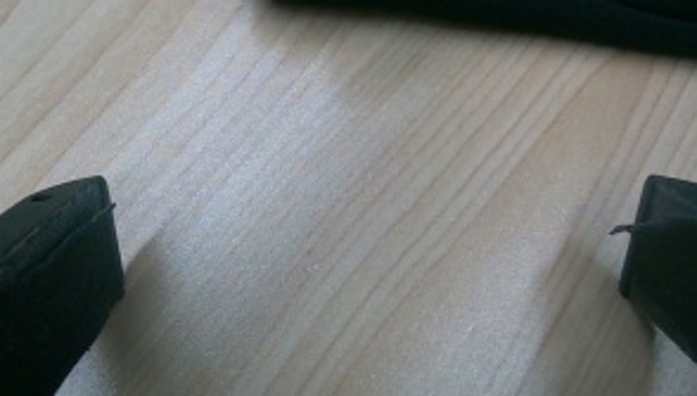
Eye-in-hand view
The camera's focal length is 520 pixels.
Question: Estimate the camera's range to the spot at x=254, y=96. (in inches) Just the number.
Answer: 4.4

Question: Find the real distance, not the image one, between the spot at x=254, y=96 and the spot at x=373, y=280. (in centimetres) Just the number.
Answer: 4.8

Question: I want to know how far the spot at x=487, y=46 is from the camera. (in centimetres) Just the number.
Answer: 11.8

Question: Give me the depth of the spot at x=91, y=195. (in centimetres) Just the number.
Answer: 7.6

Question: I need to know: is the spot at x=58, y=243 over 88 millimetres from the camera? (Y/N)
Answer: N

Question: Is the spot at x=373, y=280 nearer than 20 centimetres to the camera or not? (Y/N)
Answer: Y

